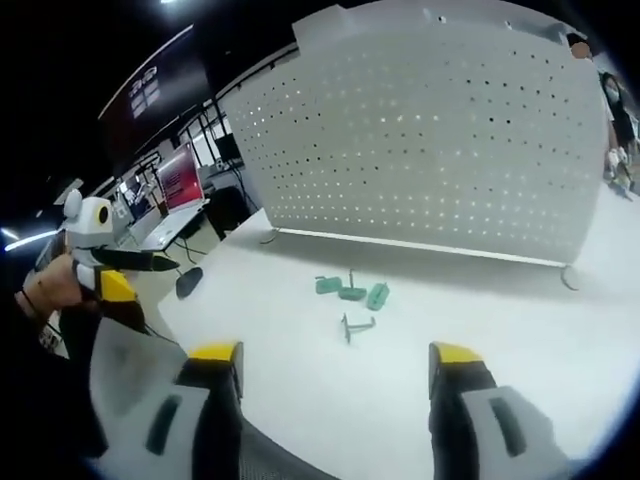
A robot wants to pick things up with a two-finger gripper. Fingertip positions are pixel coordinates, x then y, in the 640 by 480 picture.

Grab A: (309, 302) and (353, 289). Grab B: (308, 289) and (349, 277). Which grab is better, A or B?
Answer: B

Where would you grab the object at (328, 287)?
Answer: [[305, 291], [353, 278]]

